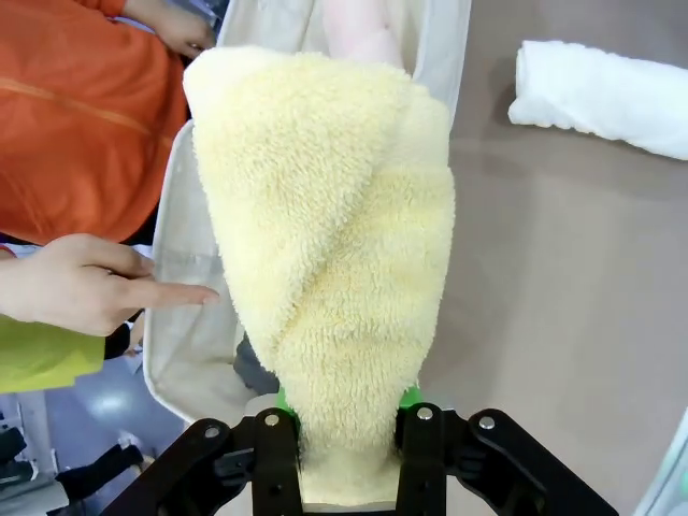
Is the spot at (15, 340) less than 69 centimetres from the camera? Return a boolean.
False
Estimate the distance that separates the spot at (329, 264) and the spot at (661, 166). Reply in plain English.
Somewhere around 36.8 centimetres.
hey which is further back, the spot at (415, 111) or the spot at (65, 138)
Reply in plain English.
The spot at (65, 138) is more distant.
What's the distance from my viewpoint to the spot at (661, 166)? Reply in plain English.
Looks like 27.3 centimetres.
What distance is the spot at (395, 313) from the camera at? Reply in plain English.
9.9 centimetres or so.
